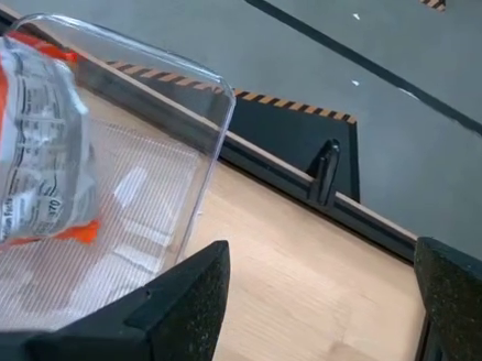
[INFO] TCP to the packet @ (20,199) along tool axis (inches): 4
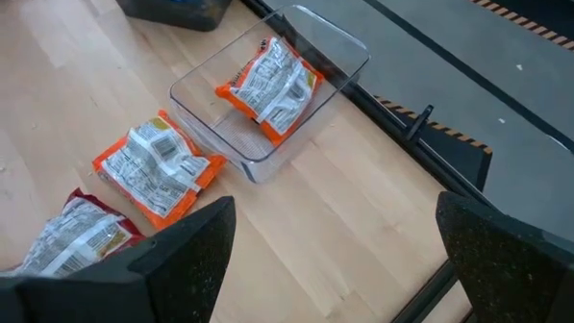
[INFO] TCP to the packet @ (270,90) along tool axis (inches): 14
